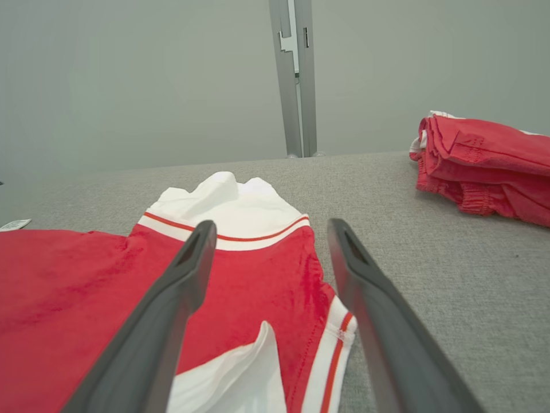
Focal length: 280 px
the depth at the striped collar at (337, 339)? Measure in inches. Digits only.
6.3
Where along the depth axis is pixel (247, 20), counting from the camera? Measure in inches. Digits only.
21.5
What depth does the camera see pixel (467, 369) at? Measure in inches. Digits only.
5.8
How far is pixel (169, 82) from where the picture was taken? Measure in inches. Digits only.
24.7
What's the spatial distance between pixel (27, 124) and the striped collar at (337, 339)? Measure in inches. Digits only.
37.7
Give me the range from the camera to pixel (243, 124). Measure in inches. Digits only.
26.2
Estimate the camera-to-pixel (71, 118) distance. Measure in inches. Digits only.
27.8
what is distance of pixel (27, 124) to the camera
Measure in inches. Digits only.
28.7
